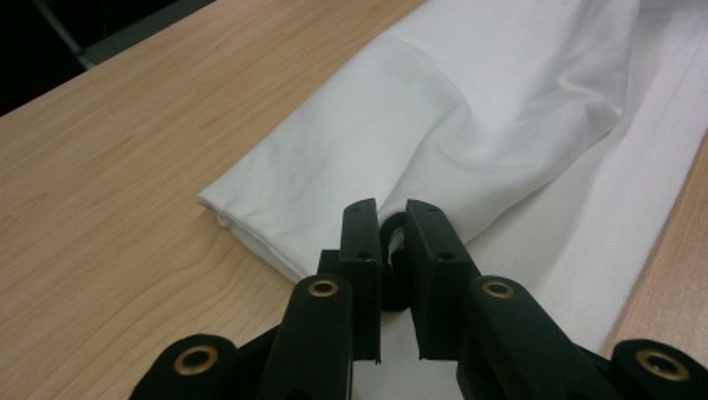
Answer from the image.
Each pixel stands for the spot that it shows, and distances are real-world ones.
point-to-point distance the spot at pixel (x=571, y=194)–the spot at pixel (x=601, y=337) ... 7 cm
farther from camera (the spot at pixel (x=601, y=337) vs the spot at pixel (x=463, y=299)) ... The spot at pixel (x=601, y=337)
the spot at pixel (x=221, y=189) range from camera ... 21 cm
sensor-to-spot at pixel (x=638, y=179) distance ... 17 cm
